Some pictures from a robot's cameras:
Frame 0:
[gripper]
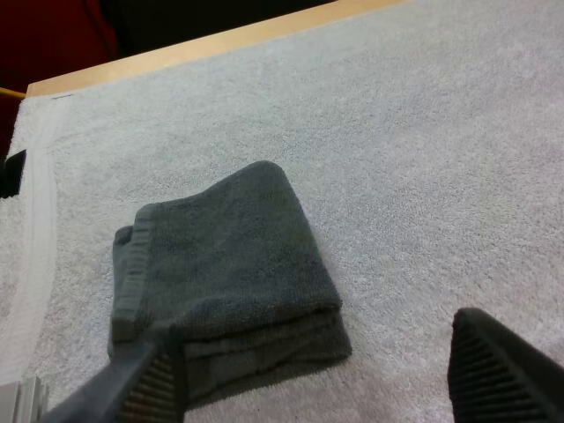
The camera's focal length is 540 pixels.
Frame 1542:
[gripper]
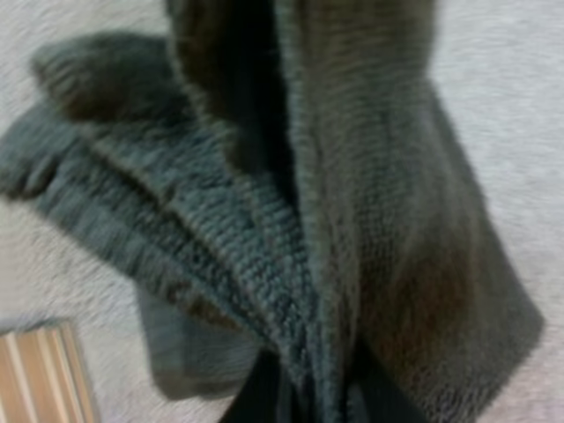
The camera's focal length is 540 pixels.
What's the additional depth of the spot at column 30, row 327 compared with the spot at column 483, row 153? 5.0 centimeters.
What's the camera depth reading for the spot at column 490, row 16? 24.2 centimeters.
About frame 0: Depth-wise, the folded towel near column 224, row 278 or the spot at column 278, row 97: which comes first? The folded towel near column 224, row 278.
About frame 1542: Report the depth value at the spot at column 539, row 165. 25.0 centimeters.
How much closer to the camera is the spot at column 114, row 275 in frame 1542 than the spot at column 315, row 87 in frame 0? 26.9 centimeters.
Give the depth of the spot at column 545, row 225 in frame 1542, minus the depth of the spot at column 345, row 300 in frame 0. -12.2 centimeters.
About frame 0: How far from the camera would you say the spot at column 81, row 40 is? 103.9 centimeters.
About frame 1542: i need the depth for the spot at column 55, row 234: 29.4 centimeters.
